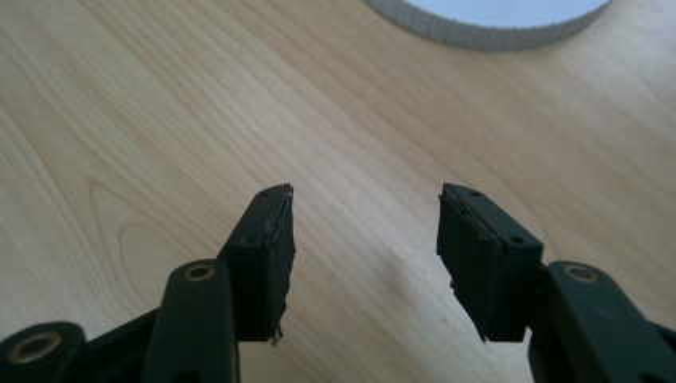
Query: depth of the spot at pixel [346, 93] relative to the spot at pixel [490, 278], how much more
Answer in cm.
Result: 10.4 centimetres
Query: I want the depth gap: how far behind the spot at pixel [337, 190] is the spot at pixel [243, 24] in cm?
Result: 3.4 centimetres
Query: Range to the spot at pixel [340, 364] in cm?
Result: 13.5 centimetres
